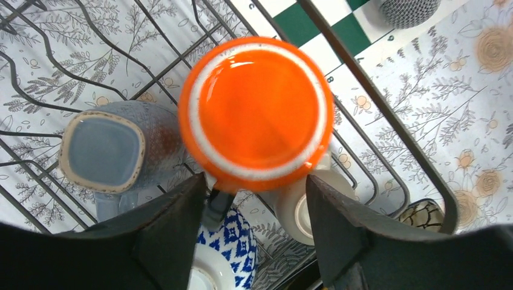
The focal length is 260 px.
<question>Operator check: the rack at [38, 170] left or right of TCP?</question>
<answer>Left</answer>
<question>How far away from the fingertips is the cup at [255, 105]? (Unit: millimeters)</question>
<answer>~45 mm</answer>
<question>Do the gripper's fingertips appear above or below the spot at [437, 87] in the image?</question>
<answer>Below</answer>
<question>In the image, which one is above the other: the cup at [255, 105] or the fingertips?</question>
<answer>The cup at [255, 105]</answer>
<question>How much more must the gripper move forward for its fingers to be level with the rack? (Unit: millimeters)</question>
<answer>~57 mm</answer>
